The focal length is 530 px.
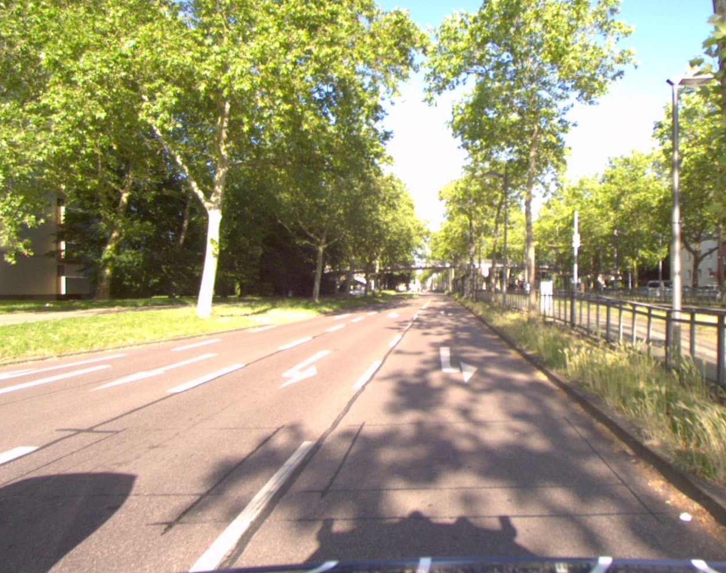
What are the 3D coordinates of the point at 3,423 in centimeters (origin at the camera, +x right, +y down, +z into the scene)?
(-484, 187, 789)

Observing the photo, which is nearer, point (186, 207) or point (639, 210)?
point (639, 210)

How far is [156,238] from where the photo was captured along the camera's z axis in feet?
130

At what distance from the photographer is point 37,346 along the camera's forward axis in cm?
1487

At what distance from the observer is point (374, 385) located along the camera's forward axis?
9245 millimetres

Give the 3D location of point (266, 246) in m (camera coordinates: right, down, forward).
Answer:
(-8.55, -3.66, 50.17)

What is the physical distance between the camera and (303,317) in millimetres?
30157

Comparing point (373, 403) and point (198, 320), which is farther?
point (198, 320)

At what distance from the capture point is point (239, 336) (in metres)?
20.2

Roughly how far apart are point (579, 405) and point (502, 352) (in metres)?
6.32

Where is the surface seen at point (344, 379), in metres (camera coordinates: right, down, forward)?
(-0.31, 1.76, 10.12)

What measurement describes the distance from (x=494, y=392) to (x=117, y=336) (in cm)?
1327

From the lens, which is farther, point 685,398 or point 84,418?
point 84,418

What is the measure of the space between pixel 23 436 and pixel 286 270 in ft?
162

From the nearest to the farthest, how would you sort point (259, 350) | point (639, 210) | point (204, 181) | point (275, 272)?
point (259, 350)
point (204, 181)
point (639, 210)
point (275, 272)

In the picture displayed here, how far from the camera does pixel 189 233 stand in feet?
139

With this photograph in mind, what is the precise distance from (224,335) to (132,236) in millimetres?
21421

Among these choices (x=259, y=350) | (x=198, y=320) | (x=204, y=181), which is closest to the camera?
(x=259, y=350)

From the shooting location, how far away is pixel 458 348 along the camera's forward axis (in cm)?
1394

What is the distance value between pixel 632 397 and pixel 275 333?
16.7 meters

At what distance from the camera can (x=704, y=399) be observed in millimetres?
6101

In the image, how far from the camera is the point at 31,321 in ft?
65.1

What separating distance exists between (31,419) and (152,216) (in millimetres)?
35260
